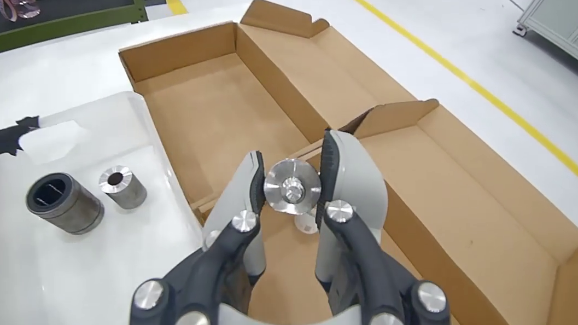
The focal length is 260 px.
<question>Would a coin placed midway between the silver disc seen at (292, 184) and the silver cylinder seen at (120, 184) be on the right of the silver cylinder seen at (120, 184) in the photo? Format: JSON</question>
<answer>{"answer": "yes"}</answer>
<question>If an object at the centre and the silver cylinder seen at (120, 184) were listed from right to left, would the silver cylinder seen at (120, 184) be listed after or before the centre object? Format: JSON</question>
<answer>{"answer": "after"}</answer>
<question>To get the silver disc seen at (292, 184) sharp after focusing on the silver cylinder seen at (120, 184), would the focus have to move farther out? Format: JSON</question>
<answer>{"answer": "no"}</answer>
